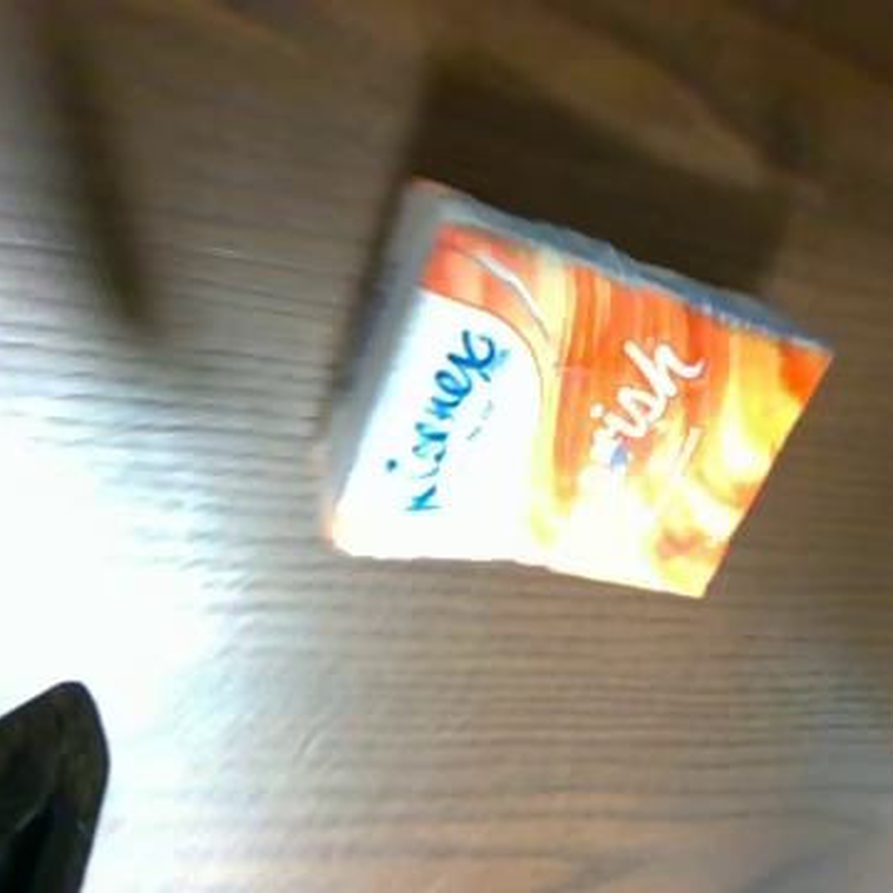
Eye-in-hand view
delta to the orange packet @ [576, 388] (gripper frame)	1.4 cm to the right / 2.8 cm up / 4.2 cm forward.
